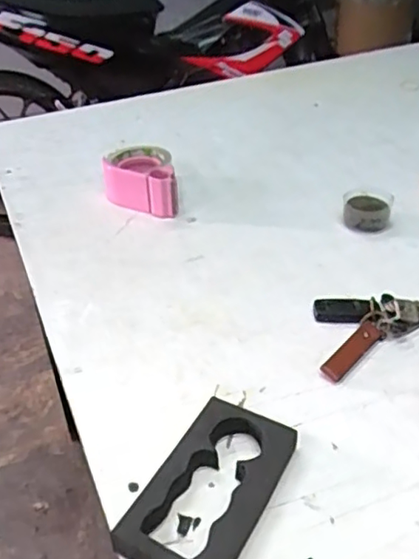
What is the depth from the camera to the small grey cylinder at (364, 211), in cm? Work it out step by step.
Edges: (343, 211), (391, 211)
Actual size across the view ~ 6.4 cm
Size in pixels = 391 - 343 = 48 px
Focal length ~ 580 px
Depth = focal length * actual size / size in pixels = 580 * 6.4 / 48 = 77.3 cm
